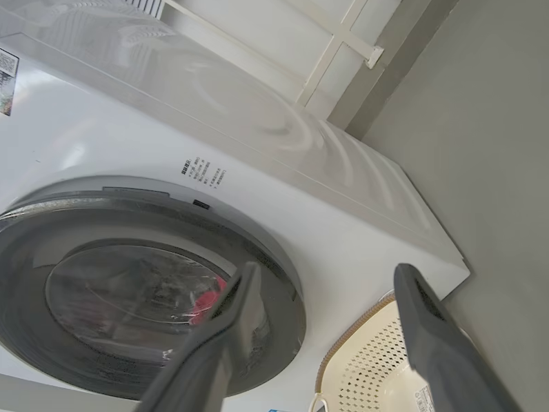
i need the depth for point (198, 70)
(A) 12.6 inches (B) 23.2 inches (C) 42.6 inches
B
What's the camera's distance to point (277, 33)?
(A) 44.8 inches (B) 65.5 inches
A
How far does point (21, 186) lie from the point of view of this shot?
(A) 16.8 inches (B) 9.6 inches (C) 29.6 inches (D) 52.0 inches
A
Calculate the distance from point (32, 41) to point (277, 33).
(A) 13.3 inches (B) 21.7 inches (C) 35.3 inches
C
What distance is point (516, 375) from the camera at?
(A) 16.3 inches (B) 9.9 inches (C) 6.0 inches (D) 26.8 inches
A
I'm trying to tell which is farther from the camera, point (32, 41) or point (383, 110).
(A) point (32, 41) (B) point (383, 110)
B
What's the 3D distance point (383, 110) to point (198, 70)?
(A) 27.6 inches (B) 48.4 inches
A
